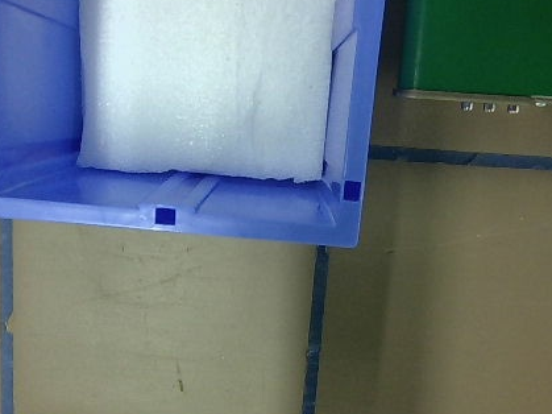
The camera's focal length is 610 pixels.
[request] I'd like the distance from the camera to pixel column 243, row 401. In inches, please.
[reply] Looking through the camera, pixel column 243, row 401 is about 18.8 inches away.
[request] How far off is pixel column 456, row 383 from whoever took this picture? In inches, please.
[reply] Judging by eye, pixel column 456, row 383 is 18.7 inches from the camera.
[request] Are the camera and pixel column 546, row 372 separated by more than 30 inches? Reply YES or NO.
[reply] NO
[request] At what distance from the camera does pixel column 69, row 318 appear? In inches, please.
[reply] Relative to the camera, pixel column 69, row 318 sits at a depth of 18.4 inches.
[request] What's the camera's distance to pixel column 193, row 123? In inches, please.
[reply] Relative to the camera, pixel column 193, row 123 sits at a depth of 16.3 inches.
